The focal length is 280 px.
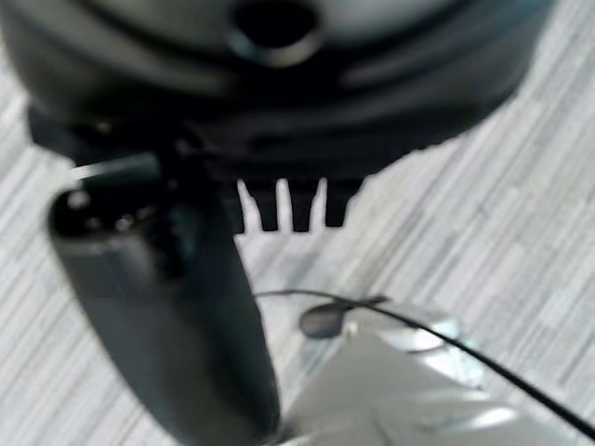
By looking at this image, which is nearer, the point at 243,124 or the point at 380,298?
the point at 243,124

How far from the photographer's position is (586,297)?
0.506m

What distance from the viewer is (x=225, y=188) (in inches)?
3.21

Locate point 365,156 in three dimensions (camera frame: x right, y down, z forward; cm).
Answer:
(1.7, -1.9, 6.9)

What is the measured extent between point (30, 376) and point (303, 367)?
1.976ft

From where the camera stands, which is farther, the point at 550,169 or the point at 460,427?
the point at 550,169

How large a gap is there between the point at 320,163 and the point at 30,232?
0.810 metres

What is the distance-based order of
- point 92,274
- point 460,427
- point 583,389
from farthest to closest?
point 583,389
point 460,427
point 92,274

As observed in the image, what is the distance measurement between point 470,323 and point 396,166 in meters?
0.327

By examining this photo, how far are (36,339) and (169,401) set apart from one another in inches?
30.60

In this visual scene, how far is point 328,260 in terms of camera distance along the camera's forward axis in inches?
21.88

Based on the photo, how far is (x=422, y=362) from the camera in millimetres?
198

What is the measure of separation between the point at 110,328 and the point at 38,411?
82.9cm

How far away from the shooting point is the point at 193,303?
0.069m

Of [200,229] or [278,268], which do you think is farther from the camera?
[278,268]

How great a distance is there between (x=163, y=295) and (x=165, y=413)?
0.042 m

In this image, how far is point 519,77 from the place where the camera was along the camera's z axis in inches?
2.42

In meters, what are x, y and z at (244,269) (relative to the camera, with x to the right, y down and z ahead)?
(-0.018, 0.013, 0.095)

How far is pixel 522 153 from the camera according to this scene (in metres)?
0.531

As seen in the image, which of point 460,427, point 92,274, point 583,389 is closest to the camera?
point 92,274

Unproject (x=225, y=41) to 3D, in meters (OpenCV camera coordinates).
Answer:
(-0.011, -0.030, 0.045)

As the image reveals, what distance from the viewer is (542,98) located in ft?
1.746

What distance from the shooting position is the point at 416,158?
55.2 cm
